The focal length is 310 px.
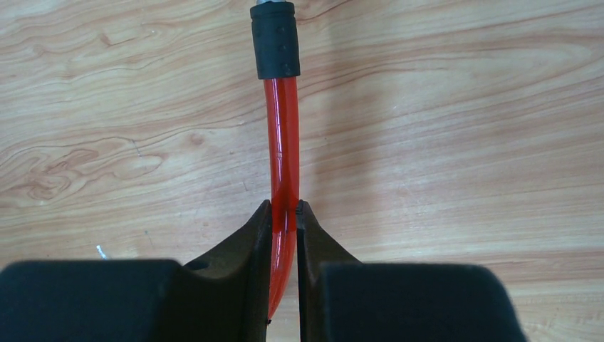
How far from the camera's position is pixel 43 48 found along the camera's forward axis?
0.202 m

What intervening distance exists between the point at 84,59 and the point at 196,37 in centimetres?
8.3

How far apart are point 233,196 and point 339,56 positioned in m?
0.109

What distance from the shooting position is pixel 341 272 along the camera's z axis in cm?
3.4

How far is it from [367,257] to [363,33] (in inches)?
5.25

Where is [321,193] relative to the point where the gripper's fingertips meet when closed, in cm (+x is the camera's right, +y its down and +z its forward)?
(2.0, -0.5, 4.1)

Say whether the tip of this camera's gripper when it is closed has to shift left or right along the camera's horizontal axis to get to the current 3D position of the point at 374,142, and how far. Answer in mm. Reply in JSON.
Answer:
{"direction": "right", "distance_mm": 49}

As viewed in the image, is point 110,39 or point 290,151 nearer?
point 290,151

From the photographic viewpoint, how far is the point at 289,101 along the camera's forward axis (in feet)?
0.403

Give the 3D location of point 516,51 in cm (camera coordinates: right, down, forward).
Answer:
(10.6, -5.7, 14.8)

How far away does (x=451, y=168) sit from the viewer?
0.557ft

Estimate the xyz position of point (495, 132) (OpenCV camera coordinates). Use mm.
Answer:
(103, -19, 160)

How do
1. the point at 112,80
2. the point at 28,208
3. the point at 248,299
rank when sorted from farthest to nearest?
the point at 28,208 → the point at 112,80 → the point at 248,299

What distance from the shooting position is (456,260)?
0.184 m

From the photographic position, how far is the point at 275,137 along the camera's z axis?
128mm

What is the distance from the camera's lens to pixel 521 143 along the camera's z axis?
6.26 inches

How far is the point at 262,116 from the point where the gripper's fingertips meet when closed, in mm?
64

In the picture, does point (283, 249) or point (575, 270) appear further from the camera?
point (575, 270)

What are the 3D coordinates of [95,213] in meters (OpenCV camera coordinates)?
(-0.157, 0.034, 0.233)

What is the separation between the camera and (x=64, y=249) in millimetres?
252

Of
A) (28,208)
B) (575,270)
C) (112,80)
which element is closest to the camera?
(575,270)

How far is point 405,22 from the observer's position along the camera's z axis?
15.4 cm

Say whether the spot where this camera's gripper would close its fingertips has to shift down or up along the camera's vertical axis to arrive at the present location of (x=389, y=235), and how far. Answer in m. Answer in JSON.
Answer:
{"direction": "down", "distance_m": 0.021}

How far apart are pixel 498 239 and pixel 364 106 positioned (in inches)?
4.31

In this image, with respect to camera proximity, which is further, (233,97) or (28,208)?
(28,208)

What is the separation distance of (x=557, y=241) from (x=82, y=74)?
0.307 metres

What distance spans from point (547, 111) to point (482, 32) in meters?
0.052
